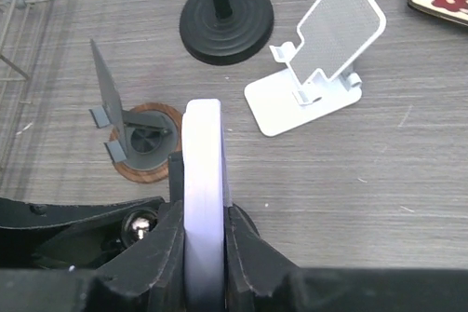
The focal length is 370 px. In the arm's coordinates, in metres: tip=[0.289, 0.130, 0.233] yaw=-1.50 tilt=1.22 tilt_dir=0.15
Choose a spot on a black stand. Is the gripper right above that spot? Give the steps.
Black stand: at (226, 19)
Spot straight below the gripper: (205, 215)
Error right in the image ~ -0.022 m (measured parallel to the ground, though from here the point appears right of the landing spot)
Error up in the image ~ 0.265 m
Image right, in the arm's axes = (cos(yaw), sin(yaw)) = (cos(-1.50), sin(-1.50)) = (0.071, -0.997)
Image up, in the arm's axes = (-sin(yaw), cos(yaw)) = (0.997, 0.071)
Move = error right * image right + error up * image up = -0.022 * (0.071, -0.997) + 0.265 * (0.997, 0.071) = (0.263, 0.041) m
Target = tip + move = (0.289, 0.130) + (0.263, 0.041) = (0.552, 0.171) m
Distance to move = sqrt(0.263**2 + 0.041**2) = 0.266 m
Lined up (within 0.02 m)? 0.266 >= 0.02, so no
